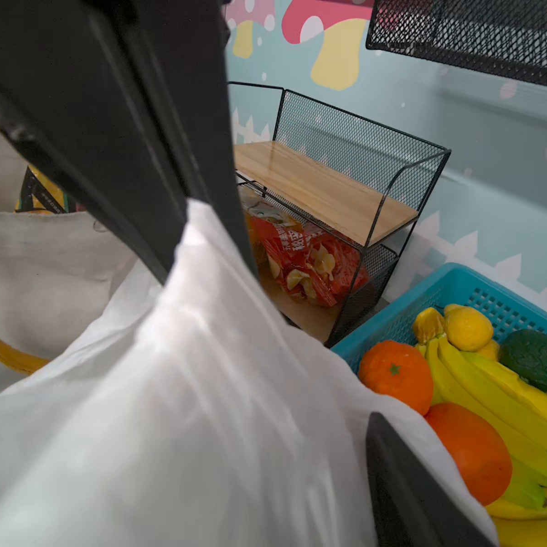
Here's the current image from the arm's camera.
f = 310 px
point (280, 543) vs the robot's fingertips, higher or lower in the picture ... lower
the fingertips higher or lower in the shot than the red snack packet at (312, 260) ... lower
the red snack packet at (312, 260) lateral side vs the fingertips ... right
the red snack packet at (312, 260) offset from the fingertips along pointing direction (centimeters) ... 33
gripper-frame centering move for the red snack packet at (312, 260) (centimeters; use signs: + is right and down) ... (5, 11)
